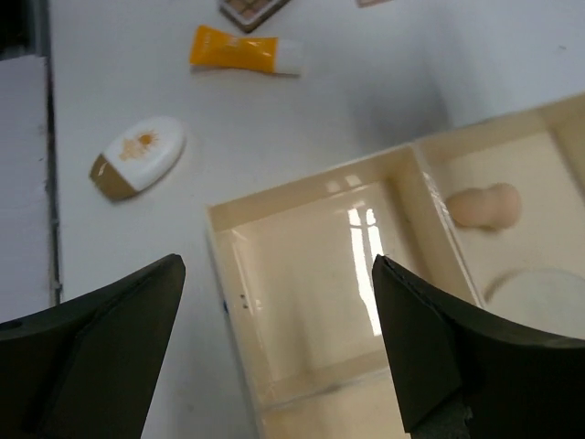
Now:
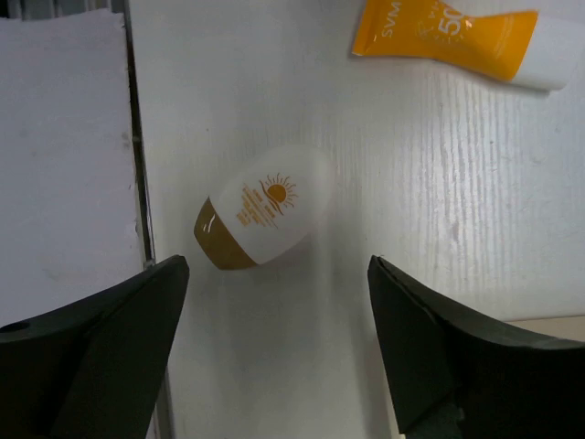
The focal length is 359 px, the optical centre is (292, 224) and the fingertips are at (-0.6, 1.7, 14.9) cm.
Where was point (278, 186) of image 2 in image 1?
[146, 136]
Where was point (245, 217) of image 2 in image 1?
[124, 155]
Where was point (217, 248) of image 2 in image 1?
[107, 184]
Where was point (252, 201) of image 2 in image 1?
[129, 146]
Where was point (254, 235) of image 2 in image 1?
[130, 166]
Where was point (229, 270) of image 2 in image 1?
[116, 199]
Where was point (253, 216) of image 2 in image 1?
[130, 154]
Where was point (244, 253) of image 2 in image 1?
[125, 181]
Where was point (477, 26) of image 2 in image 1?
[248, 42]
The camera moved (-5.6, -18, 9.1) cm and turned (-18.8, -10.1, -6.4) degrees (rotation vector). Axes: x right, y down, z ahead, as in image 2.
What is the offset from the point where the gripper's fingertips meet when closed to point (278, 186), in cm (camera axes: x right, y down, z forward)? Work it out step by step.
In image 1: (146, 136)
Lens distortion: small
Corrected for the turn = (146, 136) rotated by (18.8, 10.1, 6.4) degrees = (218, -11)
Disparity in y = -11 − 186 = -197 px
Pixels from centre = -11 − 224 = -235 px
Depth = (focal length × move down − pixels from centre × move ahead) ÷ disparity = (359 × (-18) − (-235) × 9.1) ÷ (-197) = (-6462 − (-2138.5)) ÷ (-197) = -4323.5 ÷ (-197) = 21.9 cm
Right of the camera = (x − centre x) × depth ÷ focal length = (278 − 292) × 21.9 ÷ 359 = -0.9 cm
Down from the camera = (y − centre y) × depth ÷ focal length = (186 − 224) × 21.9 ÷ 359 = -2.3 cm
From the fingertips = (right, down, depth) − fingertips = (-0.9, -2.3, 21.9) − (-0.6, 1.7, 14.9) = (-0.3, -4.0, 7.0) cm
Between the fingers? no
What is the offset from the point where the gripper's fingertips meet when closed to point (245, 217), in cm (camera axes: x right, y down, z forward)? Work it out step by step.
In image 1: (124, 155)
Lens distortion: small
Corrected for the turn = (124, 155) rotated by (18.8, 10.1, 6.4) degrees = (196, 12)
Disparity in y = 12 − 217 = -205 px
Pixels from centre = 12 − 224 = -212 px
Depth = (focal length × move down − pixels from centre × move ahead) ÷ disparity = (359 × (-18) − (-212) × 9.1) ÷ (-205) = (-6462 − (-1929.2)) ÷ (-205) = -4532.8 ÷ (-205) = 22.1 cm
Right of the camera = (x − centre x) × depth ÷ focal length = (245 − 292) × 22.1 ÷ 359 = -2.9 cm
Down from the camera = (y − centre y) × depth ÷ focal length = (217 − 224) × 22.1 ÷ 359 = -0.4 cm
From the fingertips = (right, down, depth) − fingertips = (-2.9, -0.4, 22.1) − (-0.6, 1.7, 14.9) = (-2.3, -2.1, 7.2) cm
Between the fingers? no
